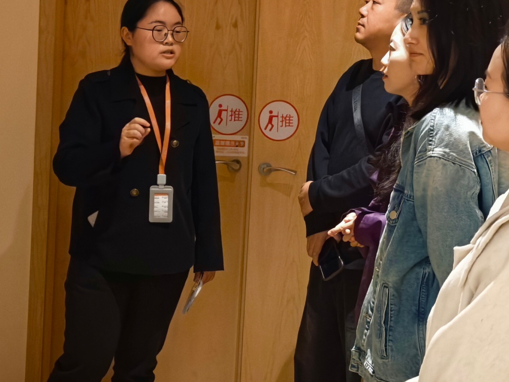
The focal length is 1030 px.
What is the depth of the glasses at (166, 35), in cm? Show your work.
Endpoints: (136, 28), (189, 29)
Real span: about 16.2 cm
Span in pixels = sqrt((189 - 136)^2 + (29 - 28)^2) = 53 px
Depth = focal length * real span / span in pixels = 1030 * 16.2 / 53 = 314.8 cm
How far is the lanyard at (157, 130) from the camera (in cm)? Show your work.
Endpoints: (169, 76), (162, 176)
Real span: about 30.5 cm
Span in pixels = sqrt((169 - 162)^2 + (176 - 76)^2) = 100 px
Depth = focal length * real span / span in pixels = 1030 * 30.5 / 100 = 314.1 cm
